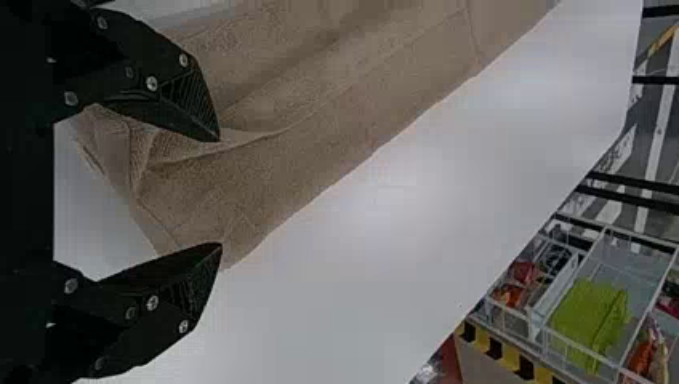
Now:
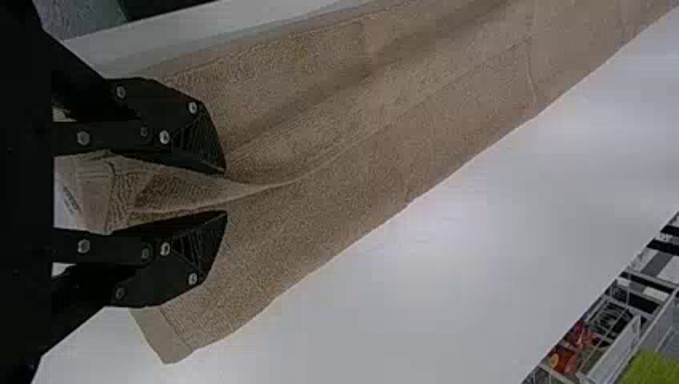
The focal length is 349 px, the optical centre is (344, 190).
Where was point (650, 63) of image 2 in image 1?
[576, 24]
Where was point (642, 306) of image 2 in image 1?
[579, 245]
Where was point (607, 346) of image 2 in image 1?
[550, 282]
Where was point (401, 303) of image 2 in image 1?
[371, 241]
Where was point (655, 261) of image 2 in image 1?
[594, 206]
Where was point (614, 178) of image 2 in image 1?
[547, 128]
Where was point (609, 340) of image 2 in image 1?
[551, 276]
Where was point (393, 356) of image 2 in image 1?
[366, 286]
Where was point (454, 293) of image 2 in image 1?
[415, 232]
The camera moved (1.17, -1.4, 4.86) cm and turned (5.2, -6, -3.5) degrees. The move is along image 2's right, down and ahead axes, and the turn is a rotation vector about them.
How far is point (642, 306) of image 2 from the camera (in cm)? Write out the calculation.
Match in image 1: (579, 245)
Lens distortion: small
With the camera's turn undone = (579, 245) rotated by (-5.2, 6, 3.5) degrees = (637, 301)
Shift in x = 637 − 642 = -5 px, too small to triangulate
Depth ≈ 210.4 cm
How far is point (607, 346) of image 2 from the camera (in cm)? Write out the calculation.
Match in image 1: (550, 282)
Lens distortion: small
With the camera's turn undone = (550, 282) rotated by (-5.2, 6, 3.5) degrees = (603, 340)
Shift in y = 340 − 346 = -6 px, too small to triangulate
Depth ≈ 178.3 cm
